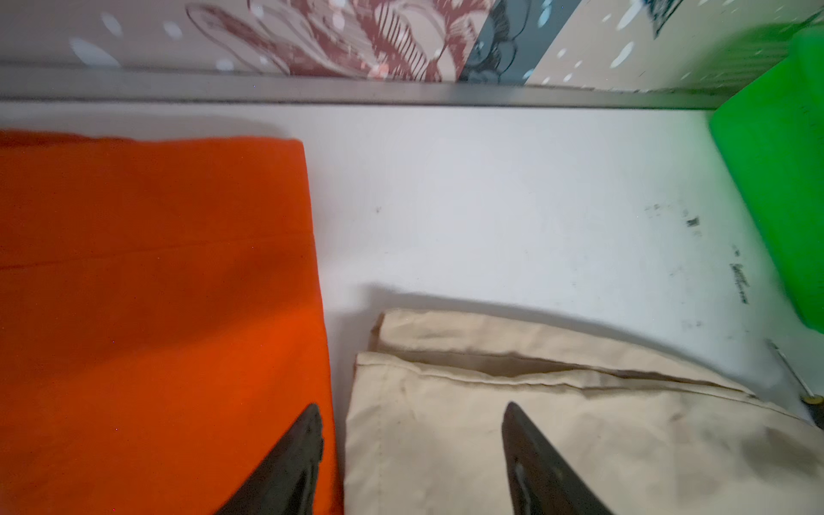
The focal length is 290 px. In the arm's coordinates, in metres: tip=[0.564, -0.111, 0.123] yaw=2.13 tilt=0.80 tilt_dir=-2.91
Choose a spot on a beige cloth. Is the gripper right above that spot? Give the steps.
Beige cloth: at (667, 437)
Spot straight below the gripper: (357, 381)
Gap right in the image ≈ 0.259 m
Gap up in the image ≈ -0.050 m
Image right, in the arm's axes = (cos(yaw), sin(yaw)) = (cos(2.13), sin(2.13)) = (-0.531, 0.848)
Image up, in the arm's axes = (-sin(yaw), cos(yaw)) = (-0.848, -0.531)
Move = gap right × image right + gap up × image up = 0.259 × (-0.531, 0.848) + (-0.050) × (-0.848, -0.531) = (-0.095, 0.246) m
New position = tip + move = (0.564, -0.111) + (-0.095, 0.246) = (0.469, 0.135) m
Distance to move = √((-0.095)² + 0.246²) = 0.264 m
Lined up (within 0.02 m)? 0.264 ≥ 0.02, so no
